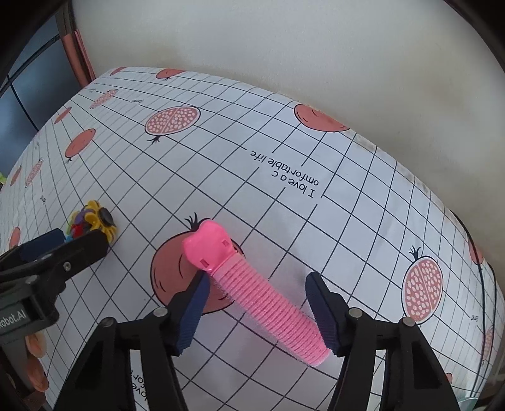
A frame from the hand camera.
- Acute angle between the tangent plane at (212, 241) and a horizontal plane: 7°
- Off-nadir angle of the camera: 28°
